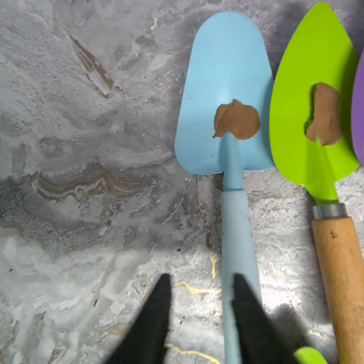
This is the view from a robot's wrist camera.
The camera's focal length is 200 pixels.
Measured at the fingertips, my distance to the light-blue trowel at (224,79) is 113 millimetres.
